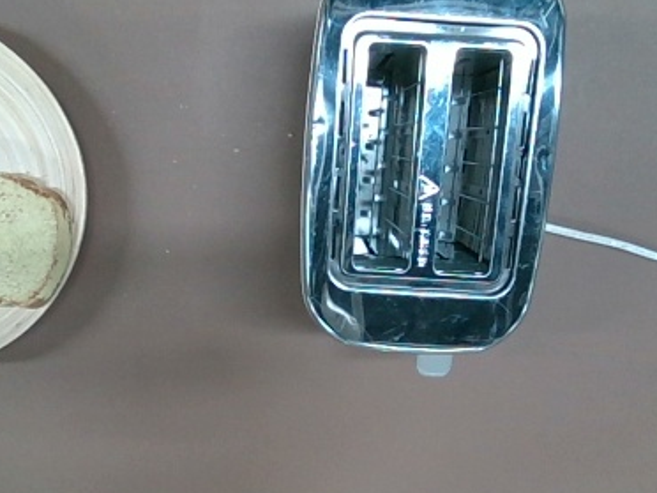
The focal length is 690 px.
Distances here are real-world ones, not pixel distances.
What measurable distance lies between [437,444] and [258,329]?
8.04 inches

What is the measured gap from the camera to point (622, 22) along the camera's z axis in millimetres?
601

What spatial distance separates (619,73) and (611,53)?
0.018m

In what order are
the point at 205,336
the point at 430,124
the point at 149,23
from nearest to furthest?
the point at 430,124 < the point at 149,23 < the point at 205,336

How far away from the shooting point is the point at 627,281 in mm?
632

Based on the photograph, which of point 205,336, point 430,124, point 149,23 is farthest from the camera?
point 205,336

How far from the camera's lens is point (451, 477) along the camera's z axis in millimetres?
655

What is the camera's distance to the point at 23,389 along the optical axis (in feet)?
2.073

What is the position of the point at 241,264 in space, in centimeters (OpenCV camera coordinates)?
(-8.0, 1.7, 62.0)

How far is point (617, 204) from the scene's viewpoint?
62.2 centimetres

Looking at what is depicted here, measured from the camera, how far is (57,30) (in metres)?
0.590

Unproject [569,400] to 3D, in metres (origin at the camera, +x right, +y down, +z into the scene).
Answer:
(0.228, 0.146, 0.647)

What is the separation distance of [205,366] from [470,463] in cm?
27.2

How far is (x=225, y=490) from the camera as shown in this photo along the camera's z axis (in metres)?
0.650

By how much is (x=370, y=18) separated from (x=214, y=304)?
0.309 metres

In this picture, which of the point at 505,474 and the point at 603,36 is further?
the point at 505,474

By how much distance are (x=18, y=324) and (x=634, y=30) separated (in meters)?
0.585

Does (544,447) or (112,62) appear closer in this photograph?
(112,62)

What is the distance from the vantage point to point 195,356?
2.068 feet

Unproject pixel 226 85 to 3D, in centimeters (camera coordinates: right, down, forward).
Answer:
(-8.8, -13.8, 59.8)

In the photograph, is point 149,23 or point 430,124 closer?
point 430,124

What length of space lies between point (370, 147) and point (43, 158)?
27.9 centimetres

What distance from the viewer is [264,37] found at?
1.945 ft
